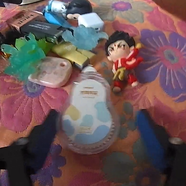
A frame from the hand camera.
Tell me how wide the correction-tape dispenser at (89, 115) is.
about 1.6 in
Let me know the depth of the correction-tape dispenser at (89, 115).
about 4.1 in
